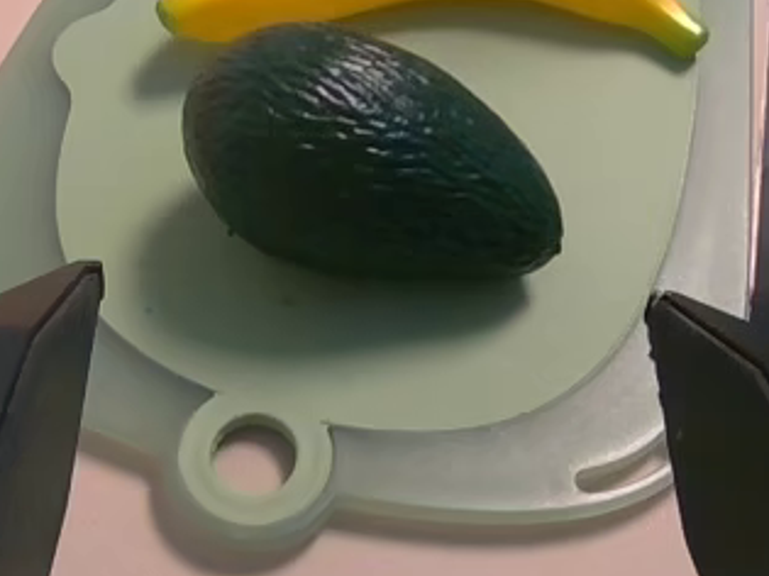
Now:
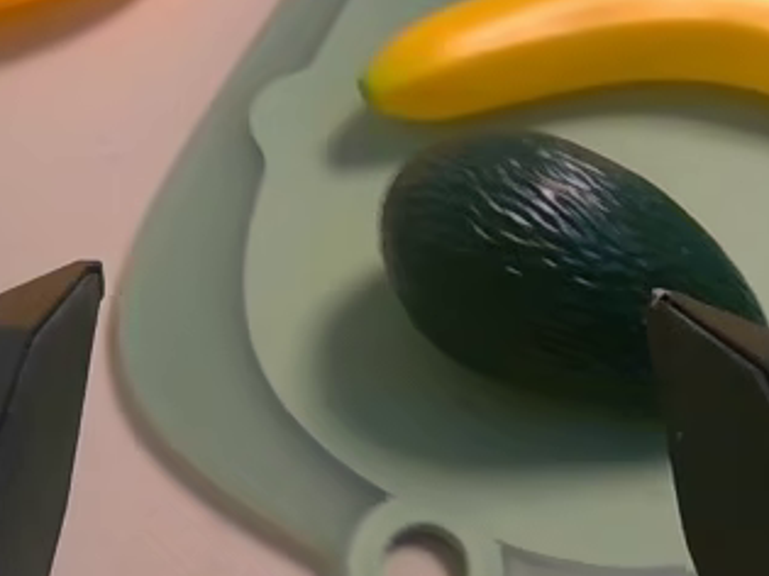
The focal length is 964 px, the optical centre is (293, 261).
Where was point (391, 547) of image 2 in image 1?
[221, 442]
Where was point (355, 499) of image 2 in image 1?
[181, 400]
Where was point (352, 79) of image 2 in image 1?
[152, 8]
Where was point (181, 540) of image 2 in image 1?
hidden
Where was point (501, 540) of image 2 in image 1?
[327, 421]
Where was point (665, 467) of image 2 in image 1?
[474, 336]
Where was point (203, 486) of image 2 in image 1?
hidden
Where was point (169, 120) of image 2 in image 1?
out of view
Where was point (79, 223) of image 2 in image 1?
out of view
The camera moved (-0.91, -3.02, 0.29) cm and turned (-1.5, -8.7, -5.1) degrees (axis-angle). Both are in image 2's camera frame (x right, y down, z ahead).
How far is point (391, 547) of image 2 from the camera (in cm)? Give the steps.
In image 1: (221, 442)
Lens distortion: small
With the camera's turn undone = (221, 442) rotated by (1.5, 8.7, 5.1) degrees = (353, 415)
Disparity in y = 415 - 547 = -132 px
Pixels from centre = 415 - 261 = 154 px
Depth = (focal length * move down - pixels from centre * move ahead) / disparity = (964 * (-3.02) - 154 * 0.29) / (-132) = (-2911.28 - 44.66) / (-132) = -2955.94 / (-132) = 22.4 cm
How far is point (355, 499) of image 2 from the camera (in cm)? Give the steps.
In image 1: (181, 400)
Lens distortion: small
With the camera's turn undone = (181, 400) rotated by (1.5, 8.7, 5.1) degrees = (317, 370)
Disparity in y = 370 - 499 = -129 px
Pixels from centre = 370 - 261 = 109 px
Depth = (focal length * move down - pixels from centre * move ahead) / disparity = (964 * (-3.02) - 109 * 0.29) / (-129) = (-2911.28 - 31.61) / (-129) = -2942.89 / (-129) = 22.8 cm
